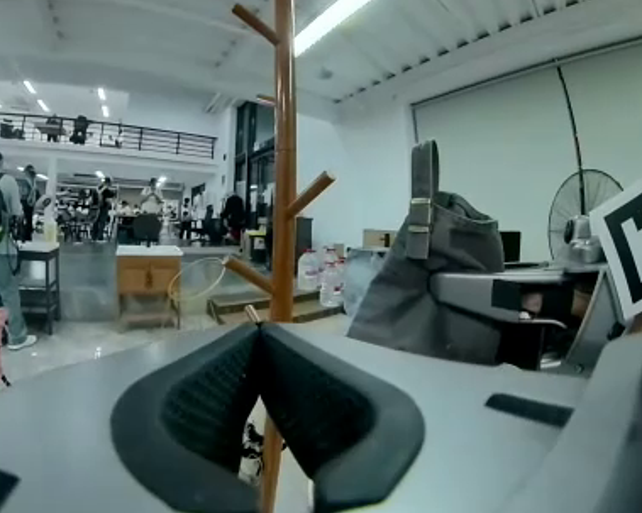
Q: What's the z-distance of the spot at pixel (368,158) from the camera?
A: 382.6 centimeters.
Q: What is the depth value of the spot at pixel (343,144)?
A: 412.4 centimeters.
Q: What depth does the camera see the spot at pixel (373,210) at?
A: 391.1 centimeters.
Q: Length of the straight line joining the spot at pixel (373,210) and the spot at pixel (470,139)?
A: 166.0 centimeters.
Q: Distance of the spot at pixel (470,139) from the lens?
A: 292.6 centimeters.
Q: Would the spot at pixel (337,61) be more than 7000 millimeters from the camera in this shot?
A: No.
